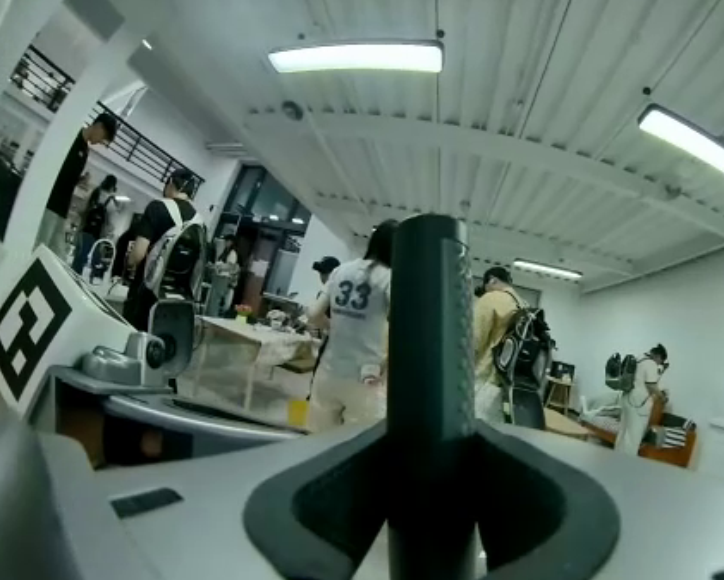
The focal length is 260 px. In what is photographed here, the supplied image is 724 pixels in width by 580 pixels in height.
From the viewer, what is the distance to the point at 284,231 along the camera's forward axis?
5792mm

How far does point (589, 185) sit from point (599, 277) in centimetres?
272.6

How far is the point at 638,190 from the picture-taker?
1.329 m

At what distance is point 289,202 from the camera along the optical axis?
5768mm

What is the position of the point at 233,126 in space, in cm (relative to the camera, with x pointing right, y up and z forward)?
(-149.5, 173.8, 258.7)

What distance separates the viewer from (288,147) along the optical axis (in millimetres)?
3171

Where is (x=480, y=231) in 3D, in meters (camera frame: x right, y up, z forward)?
(1.754, 0.902, 3.567)

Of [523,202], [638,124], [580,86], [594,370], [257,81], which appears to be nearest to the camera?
[638,124]

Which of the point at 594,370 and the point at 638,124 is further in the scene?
the point at 594,370

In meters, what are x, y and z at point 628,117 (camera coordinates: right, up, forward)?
(1.774, 1.274, 0.994)

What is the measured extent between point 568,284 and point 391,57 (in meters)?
4.864

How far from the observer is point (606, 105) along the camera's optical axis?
103.7 cm

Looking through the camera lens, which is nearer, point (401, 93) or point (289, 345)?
point (401, 93)

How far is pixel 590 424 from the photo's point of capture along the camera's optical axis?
245.4 cm

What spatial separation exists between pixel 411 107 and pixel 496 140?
2.566ft

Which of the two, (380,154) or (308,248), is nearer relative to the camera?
(380,154)

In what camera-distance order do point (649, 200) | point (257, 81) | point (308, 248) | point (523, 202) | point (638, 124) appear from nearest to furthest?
point (638, 124), point (649, 200), point (257, 81), point (523, 202), point (308, 248)

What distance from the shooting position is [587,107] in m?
1.145

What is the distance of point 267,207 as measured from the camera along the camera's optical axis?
5.850 m

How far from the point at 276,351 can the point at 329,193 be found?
2907 mm

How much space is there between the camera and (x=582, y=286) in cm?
387.4

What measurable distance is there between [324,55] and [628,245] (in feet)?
13.470

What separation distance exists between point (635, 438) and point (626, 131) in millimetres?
2987
